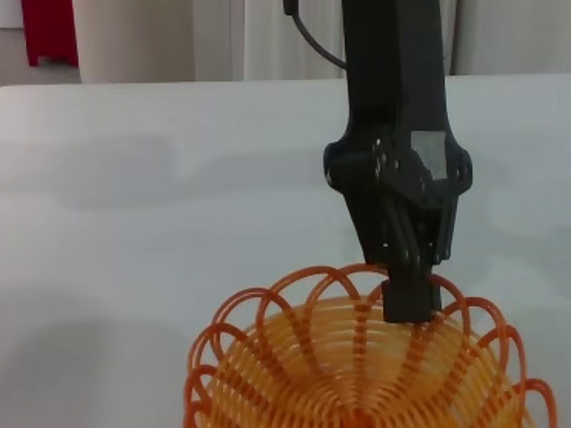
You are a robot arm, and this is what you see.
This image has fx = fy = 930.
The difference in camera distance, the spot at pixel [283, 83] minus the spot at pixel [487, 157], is 16 cm.
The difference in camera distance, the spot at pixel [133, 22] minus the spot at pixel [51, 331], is 152 cm.
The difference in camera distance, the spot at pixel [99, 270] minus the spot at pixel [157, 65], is -151 cm.
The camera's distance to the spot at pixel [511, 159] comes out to 67 cm.
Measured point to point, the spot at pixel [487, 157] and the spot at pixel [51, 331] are 35 cm apart.
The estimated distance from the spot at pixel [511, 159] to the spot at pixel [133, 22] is 143 cm.
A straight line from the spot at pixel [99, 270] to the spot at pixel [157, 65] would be 155 cm long.
